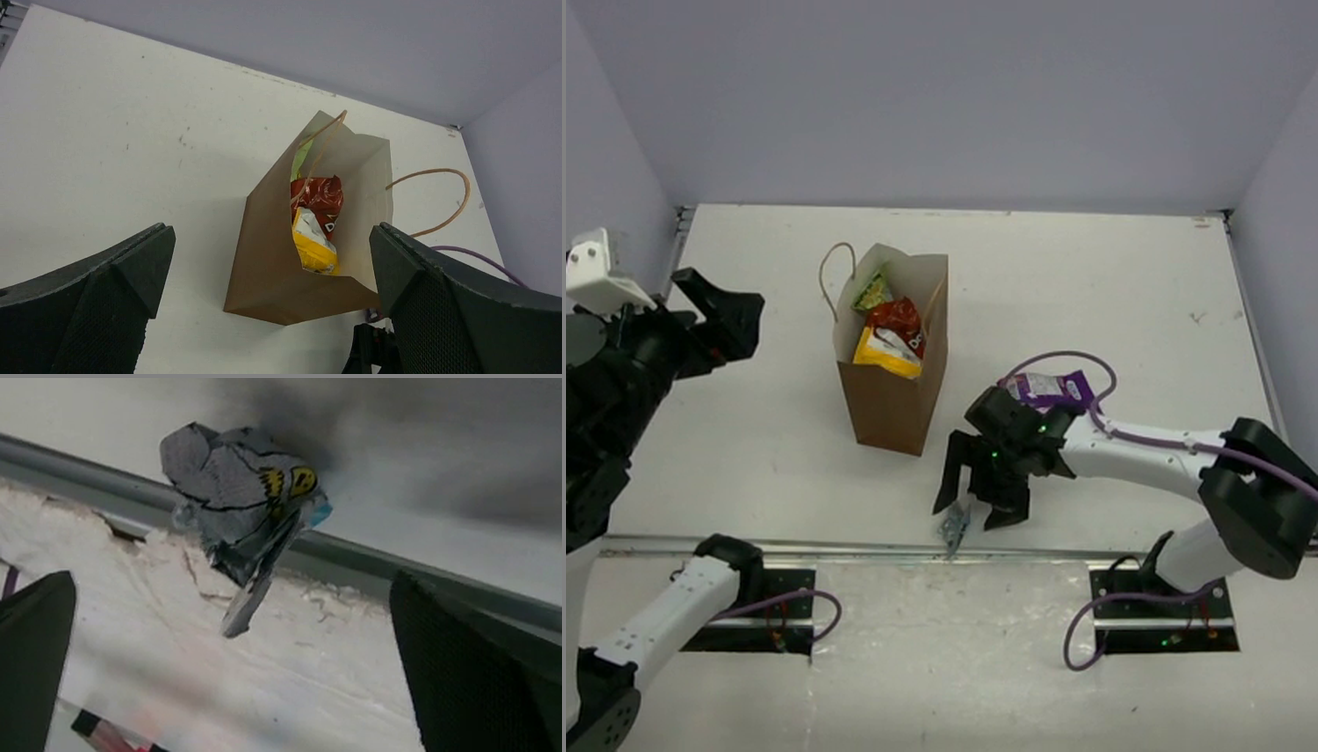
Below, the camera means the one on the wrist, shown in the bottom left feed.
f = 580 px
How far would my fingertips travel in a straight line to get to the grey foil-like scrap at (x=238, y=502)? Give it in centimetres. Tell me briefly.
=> The grey foil-like scrap at (x=238, y=502) is located 2.4 cm from the end effector's fingertips.
